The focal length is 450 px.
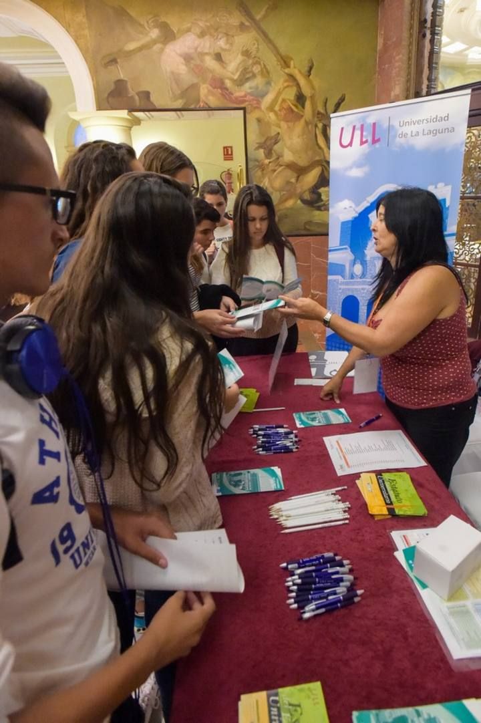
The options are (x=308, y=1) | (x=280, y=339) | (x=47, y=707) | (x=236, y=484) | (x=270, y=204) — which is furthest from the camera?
(x=308, y=1)

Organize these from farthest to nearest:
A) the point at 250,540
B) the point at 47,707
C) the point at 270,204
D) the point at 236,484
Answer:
the point at 270,204, the point at 236,484, the point at 250,540, the point at 47,707

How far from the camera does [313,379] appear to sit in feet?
6.40

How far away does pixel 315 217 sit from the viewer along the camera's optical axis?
4.80m

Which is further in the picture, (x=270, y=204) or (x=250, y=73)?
(x=250, y=73)

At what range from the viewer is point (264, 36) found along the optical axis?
423 cm

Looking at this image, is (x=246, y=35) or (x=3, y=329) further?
(x=246, y=35)

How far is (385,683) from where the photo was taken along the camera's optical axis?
2.42ft

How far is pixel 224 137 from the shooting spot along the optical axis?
450cm

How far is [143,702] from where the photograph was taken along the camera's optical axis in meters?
1.37

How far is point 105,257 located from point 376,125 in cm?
264

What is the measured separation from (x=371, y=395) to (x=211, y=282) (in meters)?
1.22

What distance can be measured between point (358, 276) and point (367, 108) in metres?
1.08

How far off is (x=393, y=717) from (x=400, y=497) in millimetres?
533

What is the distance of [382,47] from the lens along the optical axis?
4.24 m

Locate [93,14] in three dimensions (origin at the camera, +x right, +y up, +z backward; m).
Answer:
(-1.34, 3.17, -4.07)

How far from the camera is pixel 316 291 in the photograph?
491cm

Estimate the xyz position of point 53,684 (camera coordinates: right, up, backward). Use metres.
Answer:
(-0.22, -0.39, -0.53)

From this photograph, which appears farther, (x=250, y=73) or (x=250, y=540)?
(x=250, y=73)

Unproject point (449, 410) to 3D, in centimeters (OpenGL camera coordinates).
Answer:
(75, -18, -161)

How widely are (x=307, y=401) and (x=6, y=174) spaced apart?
55.3 inches

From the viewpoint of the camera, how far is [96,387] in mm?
846

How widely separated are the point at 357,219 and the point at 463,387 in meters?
1.86
